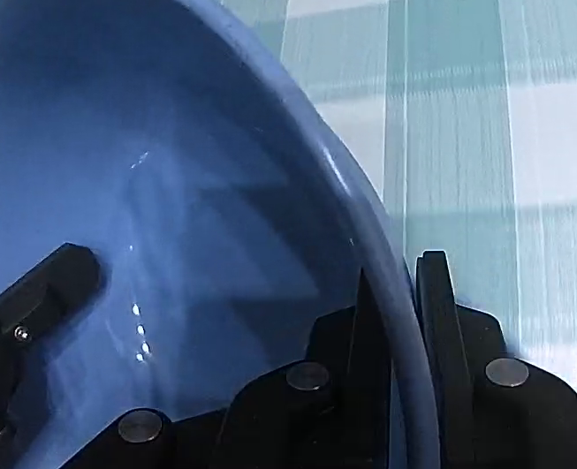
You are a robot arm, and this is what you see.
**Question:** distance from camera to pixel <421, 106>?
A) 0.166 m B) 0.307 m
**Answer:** B) 0.307 m

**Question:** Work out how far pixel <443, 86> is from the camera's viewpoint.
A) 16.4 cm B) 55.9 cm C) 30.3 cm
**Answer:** C) 30.3 cm

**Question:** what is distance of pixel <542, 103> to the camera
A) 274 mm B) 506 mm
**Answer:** A) 274 mm

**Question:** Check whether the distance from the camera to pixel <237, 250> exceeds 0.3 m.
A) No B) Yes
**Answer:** A) No

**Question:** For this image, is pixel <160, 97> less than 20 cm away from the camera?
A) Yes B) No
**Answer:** A) Yes

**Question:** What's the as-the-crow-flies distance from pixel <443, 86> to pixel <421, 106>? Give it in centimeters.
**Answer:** 1.8 cm

